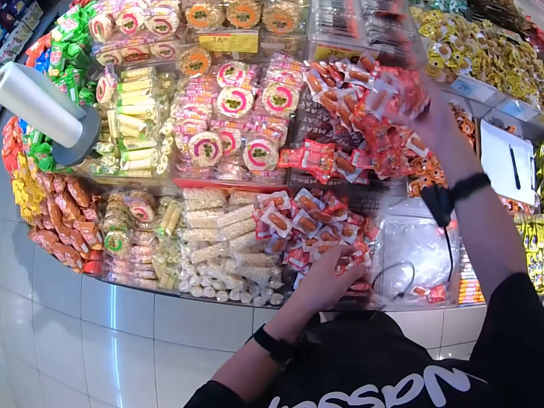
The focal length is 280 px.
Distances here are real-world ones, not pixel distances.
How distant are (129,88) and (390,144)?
24.85 inches

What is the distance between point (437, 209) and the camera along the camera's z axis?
0.361 meters

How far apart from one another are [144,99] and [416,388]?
74.0cm

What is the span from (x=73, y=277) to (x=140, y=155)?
1.317 metres

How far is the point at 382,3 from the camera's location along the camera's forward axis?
0.571m

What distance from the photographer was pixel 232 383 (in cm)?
33.3

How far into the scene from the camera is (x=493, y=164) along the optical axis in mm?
620

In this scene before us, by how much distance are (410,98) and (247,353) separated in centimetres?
51.8

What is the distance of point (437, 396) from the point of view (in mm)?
180

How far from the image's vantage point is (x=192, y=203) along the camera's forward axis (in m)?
0.691

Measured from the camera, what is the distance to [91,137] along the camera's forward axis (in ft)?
1.884

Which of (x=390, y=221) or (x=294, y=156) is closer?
(x=294, y=156)

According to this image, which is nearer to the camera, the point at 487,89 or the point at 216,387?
the point at 216,387

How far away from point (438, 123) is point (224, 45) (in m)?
0.498

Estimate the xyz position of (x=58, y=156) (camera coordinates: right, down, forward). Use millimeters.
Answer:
(-587, -136, 573)

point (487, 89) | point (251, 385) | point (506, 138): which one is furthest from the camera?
point (506, 138)

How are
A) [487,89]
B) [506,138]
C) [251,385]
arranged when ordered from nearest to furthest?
[251,385], [487,89], [506,138]

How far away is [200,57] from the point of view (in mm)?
571

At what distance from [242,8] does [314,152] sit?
37.0 cm

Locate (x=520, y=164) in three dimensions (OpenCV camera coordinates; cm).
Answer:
(79.5, -14.3, 60.9)

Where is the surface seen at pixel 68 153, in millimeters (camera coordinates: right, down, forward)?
(-542, -140, 572)

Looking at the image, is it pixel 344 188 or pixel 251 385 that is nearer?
pixel 251 385

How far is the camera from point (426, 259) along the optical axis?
2.498 feet
